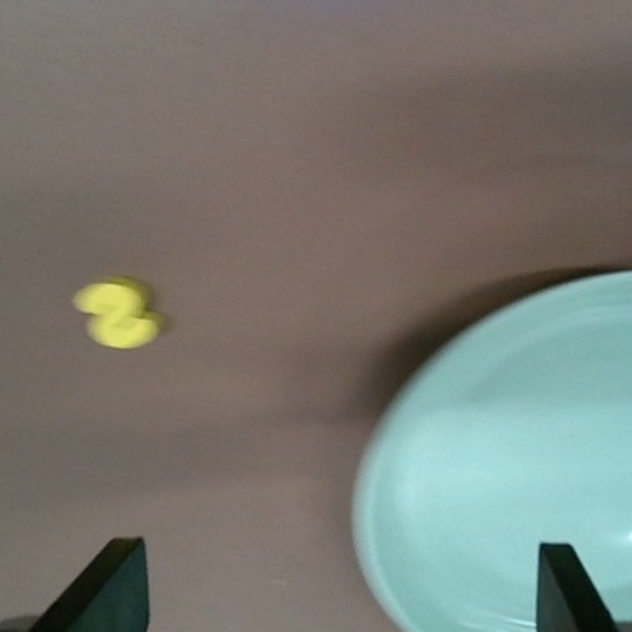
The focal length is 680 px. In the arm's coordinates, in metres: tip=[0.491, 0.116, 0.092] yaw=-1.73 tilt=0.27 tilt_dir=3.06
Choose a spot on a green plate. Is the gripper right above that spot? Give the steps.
Green plate: at (528, 486)
Where the gripper would land: (354, 371)
Offset right in the image ≈ 0.070 m
Offset up in the image ≈ -0.055 m
Image right, in the arm's axes = (cos(yaw), sin(yaw)) = (cos(-1.73), sin(-1.73)) = (-0.159, -0.987)
Image up, in the arm's axes = (-sin(yaw), cos(yaw)) = (0.987, -0.159)
Move = offset right × image right + offset up × image up = 0.070 × (-0.159, -0.987) + (-0.055) × (0.987, -0.159) = (-0.065, -0.060) m
Target = tip + move = (0.491, 0.116) + (-0.065, -0.060) = (0.426, 0.056) m
Distance to move = √((-0.065)² + (-0.060)²) = 0.088 m
Lined up (within 0.02 m)? 0.088 ≥ 0.02, so no
